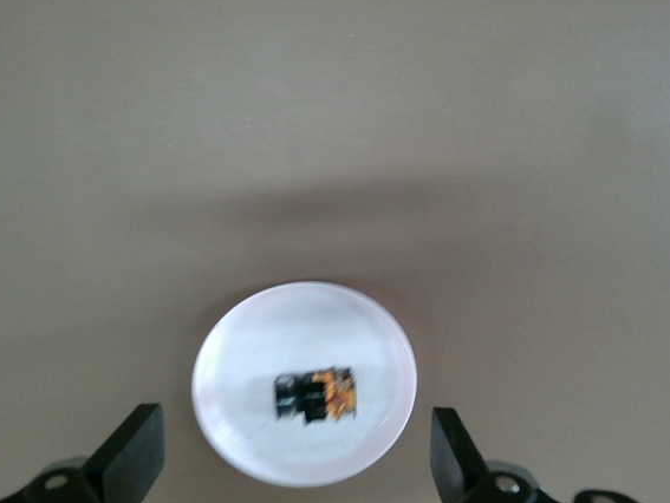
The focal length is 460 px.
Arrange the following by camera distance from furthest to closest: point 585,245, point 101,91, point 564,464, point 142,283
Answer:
point 564,464
point 585,245
point 142,283
point 101,91

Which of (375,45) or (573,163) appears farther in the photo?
(573,163)

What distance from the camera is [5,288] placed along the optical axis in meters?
0.359

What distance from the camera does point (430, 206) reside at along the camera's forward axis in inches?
14.78

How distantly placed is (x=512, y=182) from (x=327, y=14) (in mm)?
197

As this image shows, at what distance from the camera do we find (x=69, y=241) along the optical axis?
357mm

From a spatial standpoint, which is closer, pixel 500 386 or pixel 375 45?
pixel 375 45

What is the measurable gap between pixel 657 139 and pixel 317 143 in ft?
0.932

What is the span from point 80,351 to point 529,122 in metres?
0.413

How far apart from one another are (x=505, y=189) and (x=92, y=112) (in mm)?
329

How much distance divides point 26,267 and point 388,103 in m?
0.314

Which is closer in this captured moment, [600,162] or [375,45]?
[375,45]

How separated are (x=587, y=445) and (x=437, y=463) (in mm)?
379

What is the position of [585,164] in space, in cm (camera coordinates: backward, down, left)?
(-37.9, -7.2, -20.8)

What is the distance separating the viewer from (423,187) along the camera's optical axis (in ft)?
1.220

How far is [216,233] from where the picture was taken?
365mm

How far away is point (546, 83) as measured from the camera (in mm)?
363

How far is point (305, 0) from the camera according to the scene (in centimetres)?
33.7

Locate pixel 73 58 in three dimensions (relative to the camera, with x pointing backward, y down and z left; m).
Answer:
(-0.331, -0.142, 0.192)

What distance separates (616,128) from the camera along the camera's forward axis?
0.375 m

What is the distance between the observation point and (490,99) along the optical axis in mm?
362

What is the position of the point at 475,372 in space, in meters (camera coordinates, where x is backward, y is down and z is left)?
(-0.409, 0.108, -0.126)

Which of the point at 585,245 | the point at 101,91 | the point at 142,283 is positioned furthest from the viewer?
the point at 585,245
